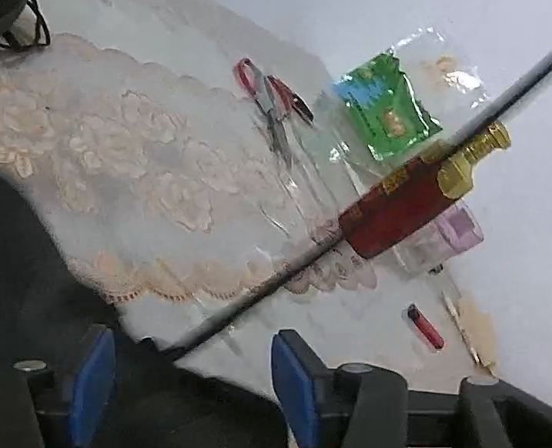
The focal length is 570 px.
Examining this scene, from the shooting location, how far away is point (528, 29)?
98.1 cm

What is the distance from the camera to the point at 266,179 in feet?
2.233

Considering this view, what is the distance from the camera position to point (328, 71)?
1212 mm

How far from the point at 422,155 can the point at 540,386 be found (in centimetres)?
55.2

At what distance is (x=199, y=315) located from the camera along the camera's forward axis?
448 millimetres

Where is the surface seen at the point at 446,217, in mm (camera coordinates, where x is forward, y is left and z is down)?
(837, -257, -8)

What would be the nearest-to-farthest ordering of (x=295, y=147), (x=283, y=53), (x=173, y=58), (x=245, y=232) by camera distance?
(x=245, y=232) < (x=173, y=58) < (x=295, y=147) < (x=283, y=53)

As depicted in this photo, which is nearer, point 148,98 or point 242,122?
point 148,98

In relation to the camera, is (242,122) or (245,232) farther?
(242,122)

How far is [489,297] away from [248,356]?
703 mm

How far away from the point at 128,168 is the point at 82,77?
4.24 inches

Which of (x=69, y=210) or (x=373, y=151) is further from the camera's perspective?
(x=373, y=151)

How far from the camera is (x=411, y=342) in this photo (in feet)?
2.434

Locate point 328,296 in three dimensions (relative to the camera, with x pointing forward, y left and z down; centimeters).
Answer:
(63.3, -5.9, 8.0)

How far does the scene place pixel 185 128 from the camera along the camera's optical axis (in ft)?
1.980

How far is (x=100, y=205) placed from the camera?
42.9cm

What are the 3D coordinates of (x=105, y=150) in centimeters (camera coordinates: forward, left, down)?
(47.4, 14.5, -6.3)

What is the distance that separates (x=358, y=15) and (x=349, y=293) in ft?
2.449

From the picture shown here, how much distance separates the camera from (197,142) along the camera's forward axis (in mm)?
605

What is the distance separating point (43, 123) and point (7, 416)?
0.397 meters

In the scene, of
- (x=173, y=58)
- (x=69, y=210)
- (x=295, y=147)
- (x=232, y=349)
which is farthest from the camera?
(x=295, y=147)

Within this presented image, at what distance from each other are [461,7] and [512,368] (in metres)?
0.702

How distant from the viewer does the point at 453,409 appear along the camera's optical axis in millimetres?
98
